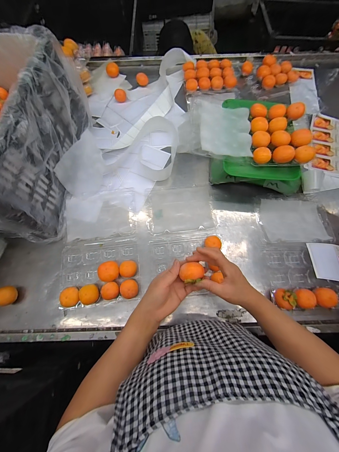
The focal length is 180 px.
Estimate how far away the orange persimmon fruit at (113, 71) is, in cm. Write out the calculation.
Opposite edges: (112, 62), (112, 78)
True span ≈ 7.1 cm
Span in the image = 78 - 62 = 16 px
Depth = focal length * true span / span in the image = 180 * 7.1 / 16 = 79.9 cm
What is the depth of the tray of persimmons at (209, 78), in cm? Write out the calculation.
Opposite edges: (183, 78), (235, 74)
True span ≈ 22.1 cm
Span in the image = sqrt((235 - 183)^2 + (78 - 74)^2) = 52 px
Depth = focal length * true span / span in the image = 180 * 22.1 / 52 = 76.5 cm
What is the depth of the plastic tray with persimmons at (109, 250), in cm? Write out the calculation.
Opposite edges: (96, 195), (96, 303)
True span ≈ 32.4 cm
Span in the image = 303 - 195 = 108 px
Depth = focal length * true span / span in the image = 180 * 32.4 / 108 = 54.0 cm
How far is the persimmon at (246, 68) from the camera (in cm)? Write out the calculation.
Opposite edges: (246, 60), (246, 76)
True span ≈ 6.7 cm
Span in the image = 76 - 60 = 16 px
Depth = focal length * true span / span in the image = 180 * 6.7 / 16 = 75.4 cm
